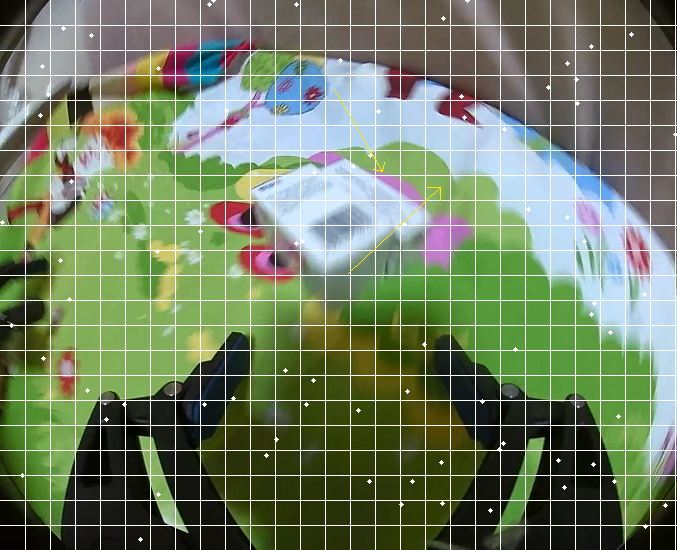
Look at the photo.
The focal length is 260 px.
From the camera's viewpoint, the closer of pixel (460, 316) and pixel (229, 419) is pixel (229, 419).
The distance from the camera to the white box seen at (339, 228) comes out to 111 millimeters.
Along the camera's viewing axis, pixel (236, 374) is 99 millimeters out.
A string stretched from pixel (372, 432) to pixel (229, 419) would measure 64 millimeters.
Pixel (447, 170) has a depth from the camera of 172 millimeters.
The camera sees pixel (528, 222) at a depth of 141 millimeters.
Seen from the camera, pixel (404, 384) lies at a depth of 111 millimeters.
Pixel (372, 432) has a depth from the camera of 99 millimeters.
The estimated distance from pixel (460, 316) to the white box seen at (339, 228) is 79 millimeters.
